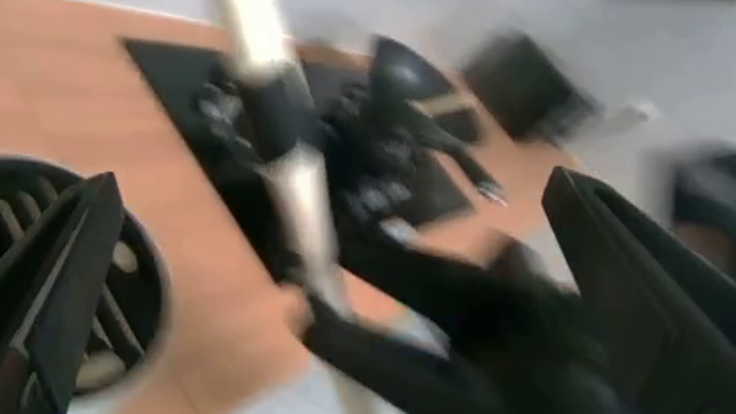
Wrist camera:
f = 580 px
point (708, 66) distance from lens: 192 cm
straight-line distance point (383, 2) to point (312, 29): 19 cm
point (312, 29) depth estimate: 121 cm
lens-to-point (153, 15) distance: 86 cm
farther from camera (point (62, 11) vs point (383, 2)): Point (383, 2)
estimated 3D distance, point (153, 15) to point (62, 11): 18 cm
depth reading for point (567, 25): 212 cm
